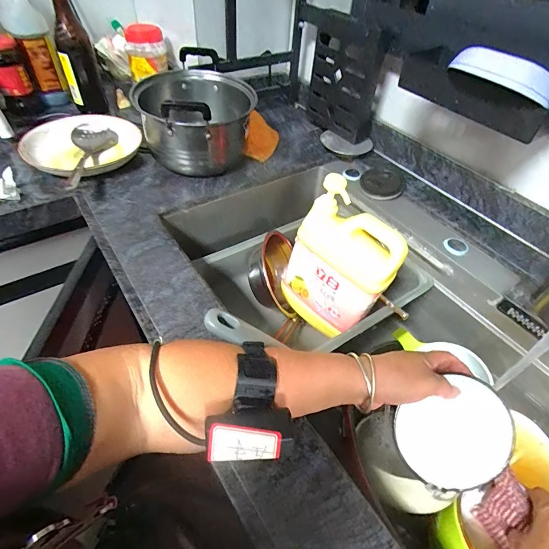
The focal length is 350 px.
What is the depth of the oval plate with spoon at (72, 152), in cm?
65.5
